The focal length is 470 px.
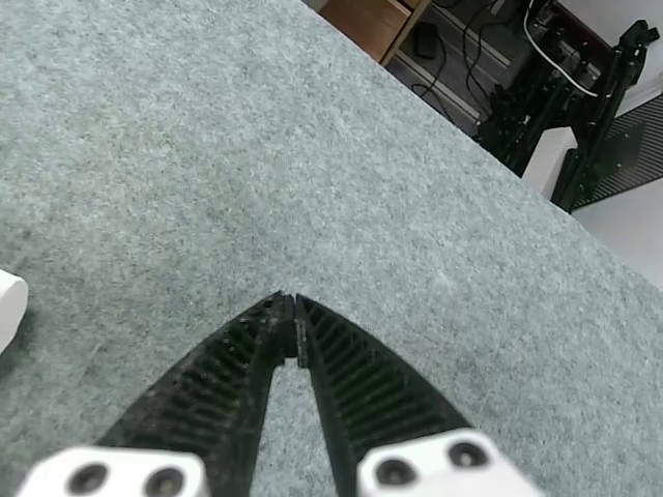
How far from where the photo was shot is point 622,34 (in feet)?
4.663

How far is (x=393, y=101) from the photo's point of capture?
0.340 m

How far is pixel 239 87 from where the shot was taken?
308mm

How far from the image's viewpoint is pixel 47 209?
256 millimetres

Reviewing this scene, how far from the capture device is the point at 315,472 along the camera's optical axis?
26.1cm

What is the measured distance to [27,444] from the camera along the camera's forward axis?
22.6cm

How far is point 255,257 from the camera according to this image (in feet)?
0.924

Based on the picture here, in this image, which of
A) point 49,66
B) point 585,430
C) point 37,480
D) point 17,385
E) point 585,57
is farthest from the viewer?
point 585,57

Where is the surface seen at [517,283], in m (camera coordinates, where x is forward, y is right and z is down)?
(0.332, 0.135, 0.029)

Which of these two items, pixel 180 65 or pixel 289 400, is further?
pixel 180 65

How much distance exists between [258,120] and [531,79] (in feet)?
4.618

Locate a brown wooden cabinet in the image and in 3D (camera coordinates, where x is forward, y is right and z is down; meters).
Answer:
(373, 21), at (1.148, 0.117, -0.538)

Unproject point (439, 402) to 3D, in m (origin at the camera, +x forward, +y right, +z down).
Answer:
(0.092, 0.022, 0.031)

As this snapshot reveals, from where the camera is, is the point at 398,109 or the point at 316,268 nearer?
the point at 316,268

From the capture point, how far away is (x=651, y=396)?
343mm

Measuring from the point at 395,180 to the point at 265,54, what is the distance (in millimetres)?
123

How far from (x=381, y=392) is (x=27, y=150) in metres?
0.255
